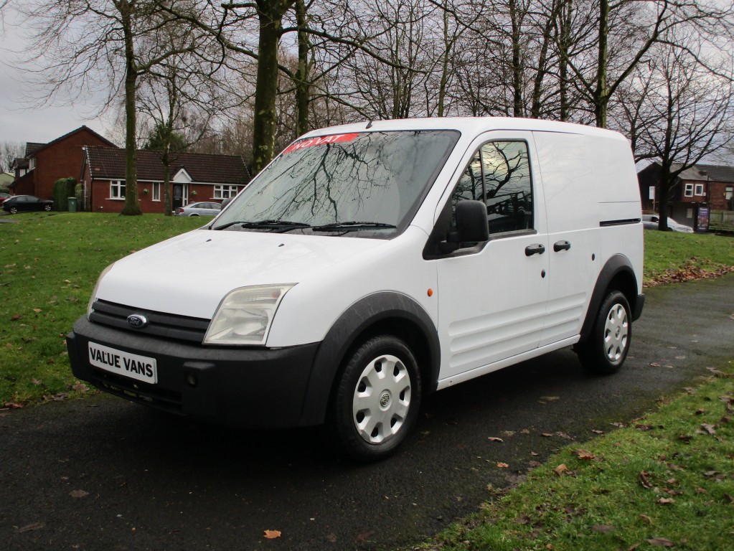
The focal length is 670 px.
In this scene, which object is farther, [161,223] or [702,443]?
[161,223]

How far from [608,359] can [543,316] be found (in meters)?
1.28

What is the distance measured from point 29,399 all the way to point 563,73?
1784 cm

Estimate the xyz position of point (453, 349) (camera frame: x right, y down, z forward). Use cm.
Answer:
(57, 48, 439)

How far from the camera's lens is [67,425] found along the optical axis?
15.2 feet

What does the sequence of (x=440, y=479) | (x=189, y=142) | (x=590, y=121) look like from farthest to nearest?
1. (x=189, y=142)
2. (x=590, y=121)
3. (x=440, y=479)

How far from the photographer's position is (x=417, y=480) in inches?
149

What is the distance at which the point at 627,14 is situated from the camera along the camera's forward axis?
19.4 m

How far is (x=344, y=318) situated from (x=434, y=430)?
1453mm

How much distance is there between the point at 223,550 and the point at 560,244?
3.45 metres

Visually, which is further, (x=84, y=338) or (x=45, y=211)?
(x=45, y=211)

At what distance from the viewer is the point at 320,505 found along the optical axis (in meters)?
3.49

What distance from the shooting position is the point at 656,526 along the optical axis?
10.2 feet

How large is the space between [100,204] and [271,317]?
5646cm

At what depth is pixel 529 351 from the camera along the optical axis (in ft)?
16.7

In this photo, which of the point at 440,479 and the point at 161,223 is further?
the point at 161,223

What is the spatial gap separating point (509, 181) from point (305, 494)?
2.69 m

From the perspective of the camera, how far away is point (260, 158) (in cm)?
1199

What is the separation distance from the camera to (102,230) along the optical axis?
17.1 meters

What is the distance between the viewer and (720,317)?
945cm

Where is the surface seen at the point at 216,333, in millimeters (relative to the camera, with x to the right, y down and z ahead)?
(-784, 304, 3467)

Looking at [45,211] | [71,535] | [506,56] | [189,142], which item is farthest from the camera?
[45,211]

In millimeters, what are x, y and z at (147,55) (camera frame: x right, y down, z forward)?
(-5619, -5628, 17062)
